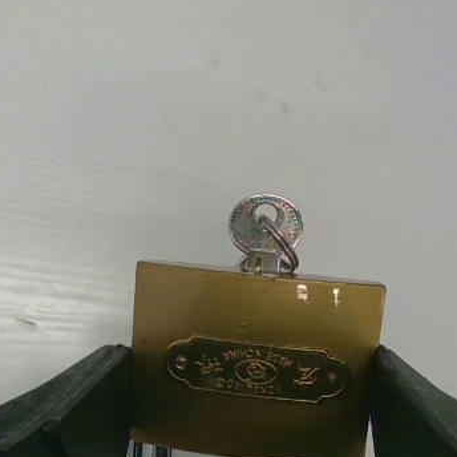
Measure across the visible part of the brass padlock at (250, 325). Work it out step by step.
Actual size ≈ 6.5 cm
Endpoints: (135, 314), (379, 339)
Apparent size = √((379 - 135)² + (339 - 314)²) = 245 px
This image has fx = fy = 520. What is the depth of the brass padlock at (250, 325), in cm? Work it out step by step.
Distance from the camera = focal length × actual size / apparent size = 520 × 6.5 / 245 = 13.8 cm
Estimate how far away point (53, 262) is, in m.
0.244
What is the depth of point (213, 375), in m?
0.137
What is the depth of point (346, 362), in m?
0.136
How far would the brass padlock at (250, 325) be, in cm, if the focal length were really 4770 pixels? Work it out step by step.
Distance from the camera = focal length × actual size / apparent size = 4770 × 6.5 / 245 = 126.6 cm
